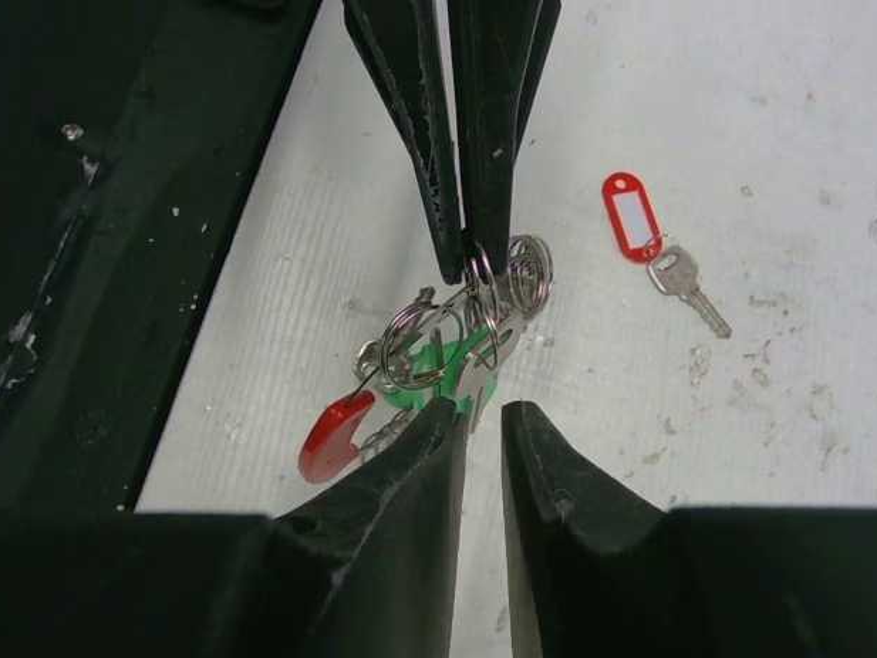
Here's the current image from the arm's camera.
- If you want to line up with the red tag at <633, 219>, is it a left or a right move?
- Looks like right.
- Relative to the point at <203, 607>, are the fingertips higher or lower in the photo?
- In the photo, the fingertips appear higher than the point at <203, 607>.
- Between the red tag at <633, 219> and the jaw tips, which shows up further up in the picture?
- In the picture, the red tag at <633, 219> appears further up.
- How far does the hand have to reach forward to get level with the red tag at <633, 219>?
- About 0.163 meters, forward only.
